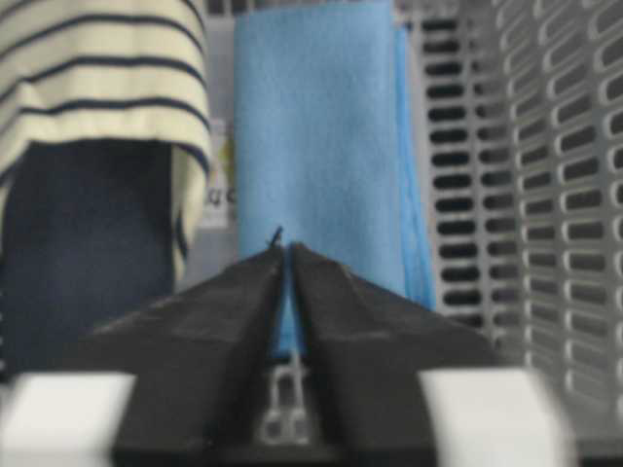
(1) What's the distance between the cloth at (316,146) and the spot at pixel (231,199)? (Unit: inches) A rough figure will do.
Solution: 2
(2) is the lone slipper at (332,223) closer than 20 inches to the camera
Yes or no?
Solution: no lone slipper in view
